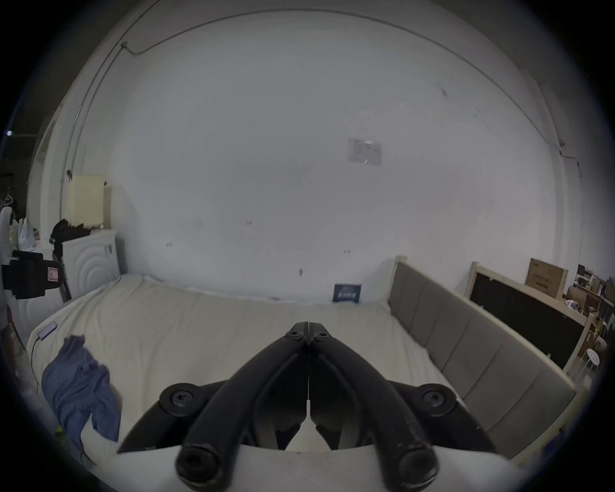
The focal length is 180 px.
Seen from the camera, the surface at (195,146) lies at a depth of 96.0cm.
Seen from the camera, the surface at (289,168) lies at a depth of 100.6cm.
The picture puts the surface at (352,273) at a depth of 112.7cm.
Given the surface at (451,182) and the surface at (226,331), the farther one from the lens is the surface at (451,182).
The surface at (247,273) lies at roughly 112.0cm from the camera.
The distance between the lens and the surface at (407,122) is 93.9cm.
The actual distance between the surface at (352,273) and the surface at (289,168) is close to 75.6cm.
